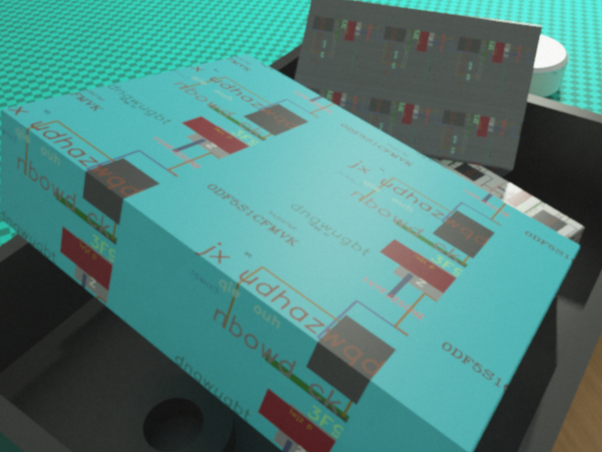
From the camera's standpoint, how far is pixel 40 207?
0.911ft

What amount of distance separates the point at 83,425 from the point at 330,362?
0.654ft

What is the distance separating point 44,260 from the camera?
0.369m

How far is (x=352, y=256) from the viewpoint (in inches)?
10.20

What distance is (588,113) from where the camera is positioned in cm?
44.6

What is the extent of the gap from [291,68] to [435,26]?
138 millimetres

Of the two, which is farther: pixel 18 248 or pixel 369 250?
pixel 18 248

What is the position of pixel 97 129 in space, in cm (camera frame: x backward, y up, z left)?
(-27.7, 4.3, 9.2)

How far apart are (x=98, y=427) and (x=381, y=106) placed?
27.2 cm

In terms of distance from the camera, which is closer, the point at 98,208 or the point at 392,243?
the point at 98,208

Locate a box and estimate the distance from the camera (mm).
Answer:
[290,264], 242 mm

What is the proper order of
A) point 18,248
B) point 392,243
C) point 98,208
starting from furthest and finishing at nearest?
1. point 18,248
2. point 392,243
3. point 98,208

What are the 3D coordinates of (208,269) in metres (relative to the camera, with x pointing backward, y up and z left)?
(-0.231, -0.016, 0.035)

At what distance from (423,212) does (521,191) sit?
0.122m

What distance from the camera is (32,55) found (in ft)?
2.290

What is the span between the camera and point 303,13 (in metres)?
0.770

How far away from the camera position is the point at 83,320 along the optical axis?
0.403 metres

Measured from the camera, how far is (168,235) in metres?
0.236
